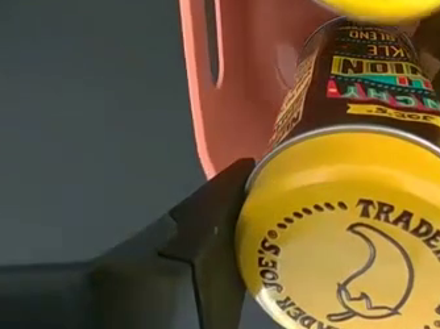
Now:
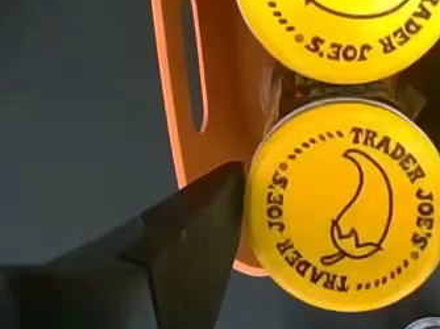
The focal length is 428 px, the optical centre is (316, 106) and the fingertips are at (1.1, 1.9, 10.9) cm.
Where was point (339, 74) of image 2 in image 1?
[373, 8]
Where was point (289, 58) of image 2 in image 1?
out of view
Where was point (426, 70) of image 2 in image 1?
out of view
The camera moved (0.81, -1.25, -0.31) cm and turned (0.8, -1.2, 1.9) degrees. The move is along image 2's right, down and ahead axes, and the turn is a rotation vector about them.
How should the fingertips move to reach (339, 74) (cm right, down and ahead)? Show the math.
Match in image 1: (373, 8)
Lens distortion: small
Corrected for the turn = (373, 8) rotated by (-0.8, 1.2, -1.9) degrees = (379, 12)
Disparity in y = 12 − 74 = -62 px
Pixels from centre = 12 − 106 = -94 px
Depth = (focal length × move down − pixels from centre × move ahead) / disparity = (428 × (-1.25) − (-94) × (-0.31)) / (-62) = (-535 − 29.14) / (-62) = -564.14 / (-62) = 9.1 cm
Right of the camera = (x − centre x) × depth / focal length = (339 − 316) × 9.1 / 428 = 0.5 cm
Down from the camera = (y − centre y) × depth / focal length = (74 − 106) × 9.1 / 428 = -0.7 cm
Offset = (right, down, depth) − fingertips = (0.5, -0.7, 9.1) − (1.1, 1.9, 10.9) = (-0.6, -2.6, -1.8) cm
Between the fingers? no
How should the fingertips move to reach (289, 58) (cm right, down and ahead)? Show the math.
Match in image 1: out of view, so can't triangulate
Estimated depth ≈ 9.0 cm
Right of the camera = (x − centre x) × depth / focal length = (289 − 316) × 9.0 / 428 = -0.6 cm
Down from the camera = (y − centre y) × depth / focal length = (58 − 106) × 9.0 / 428 = -1.0 cm
Offset = (right, down, depth) − fingertips = (-0.6, -1.0, 9.0) − (1.1, 1.9, 10.9) = (-1.7, -2.9, -1.9) cm
Between the fingers? no
